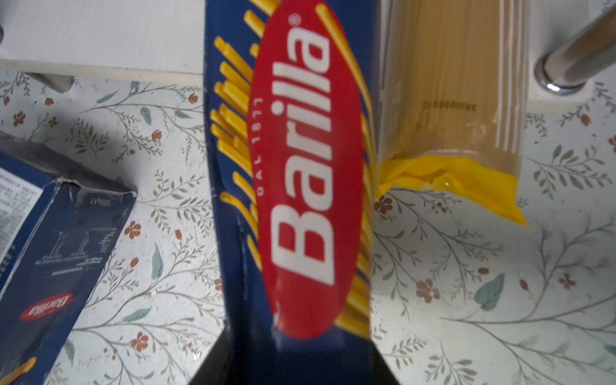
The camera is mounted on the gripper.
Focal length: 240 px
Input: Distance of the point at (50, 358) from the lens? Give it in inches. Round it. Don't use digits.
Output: Eight inches
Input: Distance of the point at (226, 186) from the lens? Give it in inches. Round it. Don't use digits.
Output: Three inches
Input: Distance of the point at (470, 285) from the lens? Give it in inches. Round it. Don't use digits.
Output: Eight inches
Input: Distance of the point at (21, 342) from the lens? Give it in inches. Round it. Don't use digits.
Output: Seven inches
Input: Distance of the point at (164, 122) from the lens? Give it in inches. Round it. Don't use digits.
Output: Ten inches
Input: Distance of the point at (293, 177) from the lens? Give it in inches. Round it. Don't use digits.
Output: Two inches
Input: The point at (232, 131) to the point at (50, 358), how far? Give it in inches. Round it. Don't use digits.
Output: Twelve inches
